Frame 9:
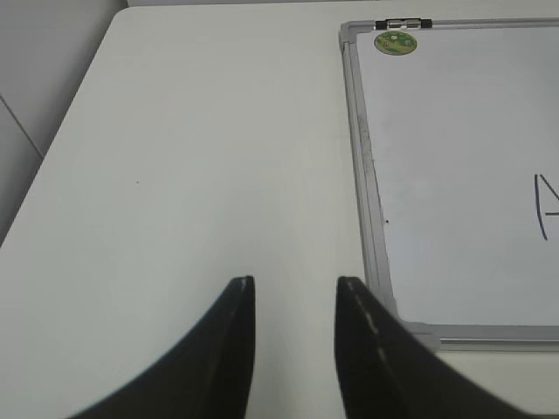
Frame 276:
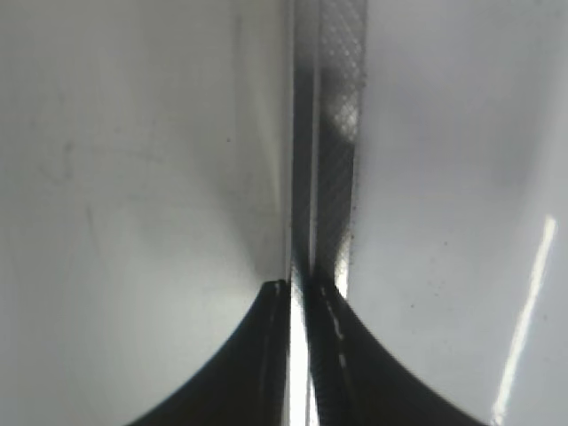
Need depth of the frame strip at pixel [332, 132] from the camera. 109 millimetres
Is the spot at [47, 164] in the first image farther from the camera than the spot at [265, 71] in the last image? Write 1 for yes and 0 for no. 1
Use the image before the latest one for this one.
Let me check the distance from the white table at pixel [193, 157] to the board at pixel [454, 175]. 276 millimetres
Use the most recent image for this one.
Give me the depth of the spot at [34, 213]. 116 millimetres
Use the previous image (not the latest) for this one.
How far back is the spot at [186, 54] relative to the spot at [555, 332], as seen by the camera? 268 millimetres
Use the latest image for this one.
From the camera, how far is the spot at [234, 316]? 130 millimetres
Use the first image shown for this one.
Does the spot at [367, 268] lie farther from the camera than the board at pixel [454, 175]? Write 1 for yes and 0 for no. 0
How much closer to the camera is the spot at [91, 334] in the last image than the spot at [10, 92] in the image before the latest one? 328 millimetres
